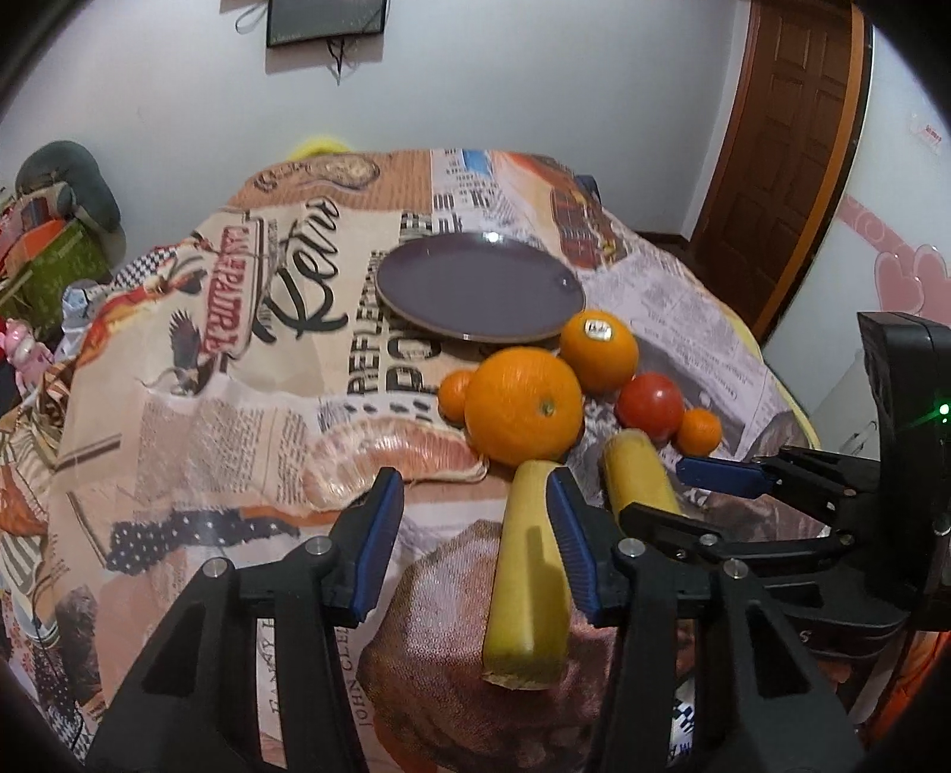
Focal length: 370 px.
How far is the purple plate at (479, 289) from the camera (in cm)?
34.4
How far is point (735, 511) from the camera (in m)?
0.192
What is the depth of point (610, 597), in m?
0.064
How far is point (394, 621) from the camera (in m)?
0.141
